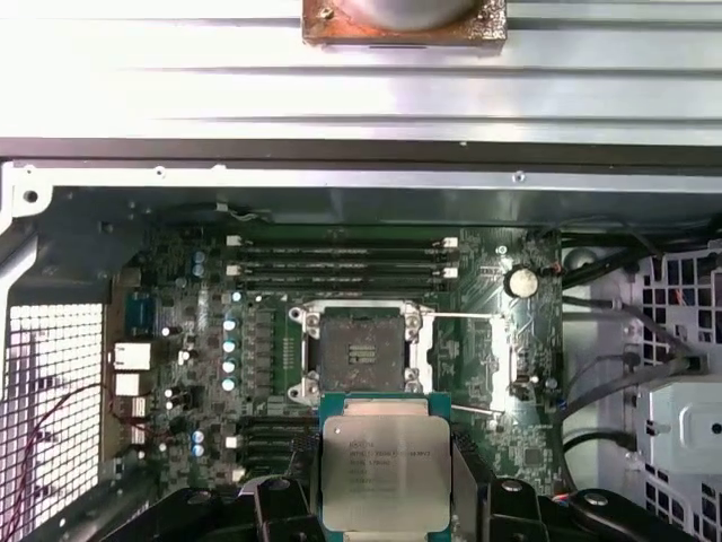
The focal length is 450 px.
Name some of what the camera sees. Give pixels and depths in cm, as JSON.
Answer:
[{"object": "cpu", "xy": [385, 469], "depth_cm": 14.9}]

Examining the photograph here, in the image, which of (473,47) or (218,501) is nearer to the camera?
(218,501)

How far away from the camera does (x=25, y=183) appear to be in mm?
170

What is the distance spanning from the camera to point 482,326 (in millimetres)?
318

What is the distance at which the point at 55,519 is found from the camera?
9.23 inches

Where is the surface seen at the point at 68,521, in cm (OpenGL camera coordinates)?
(-16.0, -13.5, -24.3)

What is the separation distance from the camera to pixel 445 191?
0.579ft

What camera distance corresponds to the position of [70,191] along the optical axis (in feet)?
0.584

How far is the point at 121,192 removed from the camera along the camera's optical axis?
0.628 ft

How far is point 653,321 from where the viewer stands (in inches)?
12.32

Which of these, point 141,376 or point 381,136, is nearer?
point 381,136

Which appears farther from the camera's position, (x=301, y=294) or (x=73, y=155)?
(x=301, y=294)

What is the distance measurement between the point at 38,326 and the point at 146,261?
0.096 metres

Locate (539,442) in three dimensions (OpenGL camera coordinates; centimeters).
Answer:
(12.9, -11.8, -31.6)

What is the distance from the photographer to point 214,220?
30.5 cm

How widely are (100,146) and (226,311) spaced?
0.164 m

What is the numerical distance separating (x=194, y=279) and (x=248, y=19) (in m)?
0.192

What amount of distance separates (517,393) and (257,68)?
26.5cm
